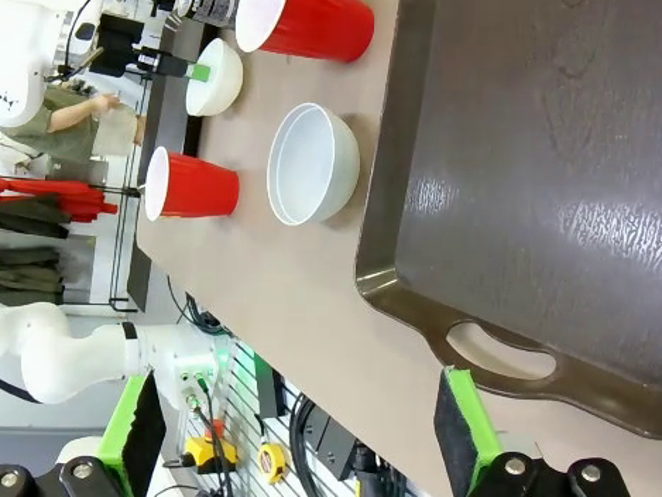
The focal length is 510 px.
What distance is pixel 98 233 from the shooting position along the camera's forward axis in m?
4.14

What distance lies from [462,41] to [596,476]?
0.34 metres

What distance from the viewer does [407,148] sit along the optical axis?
1.320 feet

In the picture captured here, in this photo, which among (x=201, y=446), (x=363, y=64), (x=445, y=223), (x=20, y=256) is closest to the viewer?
(x=445, y=223)

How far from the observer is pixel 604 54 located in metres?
0.27

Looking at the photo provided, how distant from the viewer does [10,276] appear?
3.67m

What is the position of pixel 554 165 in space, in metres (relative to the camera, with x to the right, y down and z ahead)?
(0.140, -0.051, 0.298)

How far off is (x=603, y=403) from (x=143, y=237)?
0.98 metres

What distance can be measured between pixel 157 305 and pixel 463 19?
3.96 m

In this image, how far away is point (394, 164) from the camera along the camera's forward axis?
404 millimetres

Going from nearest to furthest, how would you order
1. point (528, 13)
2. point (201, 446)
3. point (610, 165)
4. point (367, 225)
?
1. point (610, 165)
2. point (528, 13)
3. point (367, 225)
4. point (201, 446)

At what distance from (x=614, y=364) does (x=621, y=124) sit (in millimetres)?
136

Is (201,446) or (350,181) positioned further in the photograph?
(201,446)

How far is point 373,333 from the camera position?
432 mm

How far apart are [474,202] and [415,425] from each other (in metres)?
0.18

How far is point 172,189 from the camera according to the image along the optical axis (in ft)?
1.96

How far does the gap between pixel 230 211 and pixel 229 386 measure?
1.447 ft

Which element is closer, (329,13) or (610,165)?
(610,165)

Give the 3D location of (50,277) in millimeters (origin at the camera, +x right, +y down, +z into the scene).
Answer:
(-2353, 256, 3853)

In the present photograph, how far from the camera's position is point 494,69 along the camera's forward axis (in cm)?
33.6

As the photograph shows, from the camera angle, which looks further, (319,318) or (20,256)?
(20,256)

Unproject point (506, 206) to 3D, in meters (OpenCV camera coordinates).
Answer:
(0.117, -0.027, 0.328)

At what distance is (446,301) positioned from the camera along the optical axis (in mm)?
367
